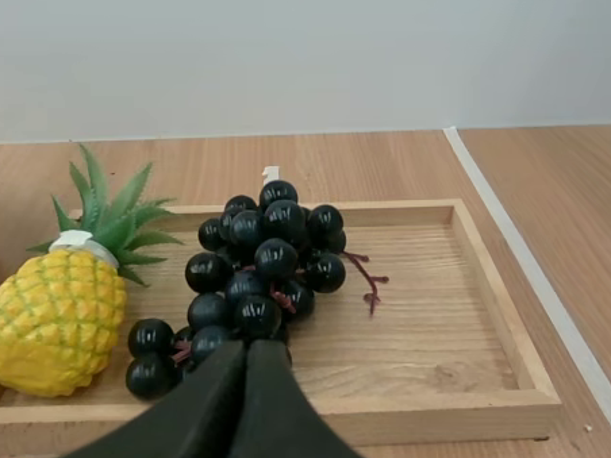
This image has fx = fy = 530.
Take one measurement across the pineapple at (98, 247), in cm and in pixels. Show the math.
True size ≈ 13.4 cm
Endpoints: (13, 388), (150, 164)
Size in pixels = √((150 − 13)² + (388 − 164)²) = 263 px
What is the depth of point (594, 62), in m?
0.455
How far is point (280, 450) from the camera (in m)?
0.066
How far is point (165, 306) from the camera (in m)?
0.295
